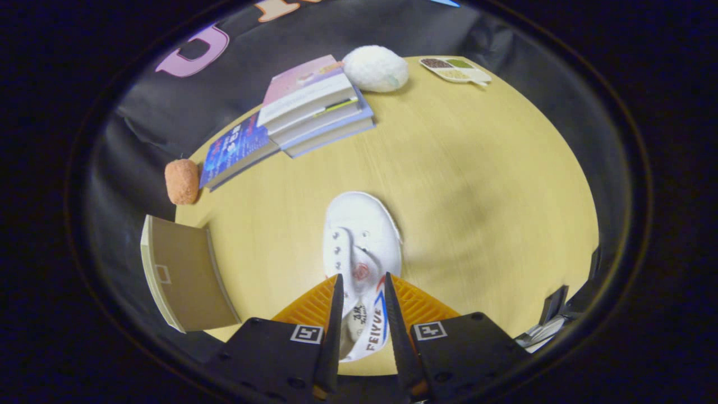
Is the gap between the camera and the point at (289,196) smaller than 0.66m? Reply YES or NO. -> YES
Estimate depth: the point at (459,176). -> I'd estimate 0.236m.
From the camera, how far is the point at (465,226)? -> The depth is 0.218m.
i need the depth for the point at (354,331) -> Estimated at 0.188m.
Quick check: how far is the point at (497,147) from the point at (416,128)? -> Best guess: 0.145m.
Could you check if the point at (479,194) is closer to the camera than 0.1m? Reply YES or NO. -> NO
